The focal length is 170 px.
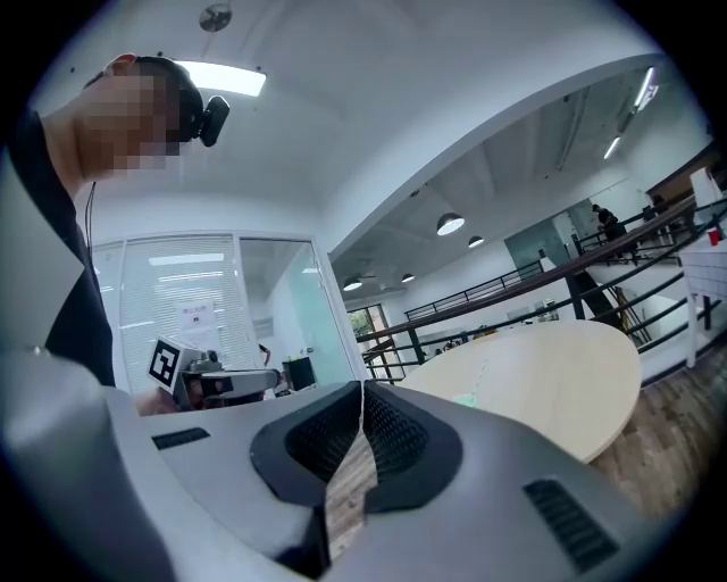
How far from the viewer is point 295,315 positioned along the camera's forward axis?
8.742ft

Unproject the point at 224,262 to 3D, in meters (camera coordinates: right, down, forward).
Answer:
(-1.343, -0.302, 1.367)

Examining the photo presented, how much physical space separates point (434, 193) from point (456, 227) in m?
1.956

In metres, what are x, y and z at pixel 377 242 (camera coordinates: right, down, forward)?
(0.426, -1.612, 5.309)

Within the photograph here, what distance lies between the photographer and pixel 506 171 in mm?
3451

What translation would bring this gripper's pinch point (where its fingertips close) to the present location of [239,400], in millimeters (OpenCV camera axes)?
(-169, 98, 80)

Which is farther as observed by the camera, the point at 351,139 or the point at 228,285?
the point at 351,139

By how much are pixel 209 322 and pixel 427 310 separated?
788.0 cm

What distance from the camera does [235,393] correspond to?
17.1 centimetres

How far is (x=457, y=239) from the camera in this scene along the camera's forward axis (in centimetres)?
610.9

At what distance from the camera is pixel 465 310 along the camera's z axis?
1242mm

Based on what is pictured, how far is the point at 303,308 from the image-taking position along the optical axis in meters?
2.460

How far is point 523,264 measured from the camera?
485.7 cm

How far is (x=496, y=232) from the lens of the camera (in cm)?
508.0

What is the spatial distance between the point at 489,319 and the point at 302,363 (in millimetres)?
6779

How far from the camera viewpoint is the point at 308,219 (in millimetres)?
2206

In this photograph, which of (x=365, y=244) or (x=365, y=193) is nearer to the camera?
(x=365, y=193)

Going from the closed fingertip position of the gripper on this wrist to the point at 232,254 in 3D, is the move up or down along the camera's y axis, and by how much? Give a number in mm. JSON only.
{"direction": "up", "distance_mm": 444}

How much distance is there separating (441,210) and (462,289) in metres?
3.386

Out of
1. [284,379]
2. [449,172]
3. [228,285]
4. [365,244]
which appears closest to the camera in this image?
[228,285]

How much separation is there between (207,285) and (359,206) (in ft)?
5.739

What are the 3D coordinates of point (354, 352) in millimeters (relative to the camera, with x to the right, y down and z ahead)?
(-111, 713, 1987)

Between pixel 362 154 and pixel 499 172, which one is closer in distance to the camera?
pixel 362 154

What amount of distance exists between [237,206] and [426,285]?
740.7cm

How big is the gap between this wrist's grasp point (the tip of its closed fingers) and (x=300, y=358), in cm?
307.3

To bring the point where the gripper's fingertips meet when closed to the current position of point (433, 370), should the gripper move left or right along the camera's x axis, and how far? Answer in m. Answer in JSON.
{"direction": "right", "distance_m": 0.394}

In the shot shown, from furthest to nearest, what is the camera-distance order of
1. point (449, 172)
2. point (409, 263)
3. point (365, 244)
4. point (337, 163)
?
1. point (409, 263)
2. point (365, 244)
3. point (449, 172)
4. point (337, 163)
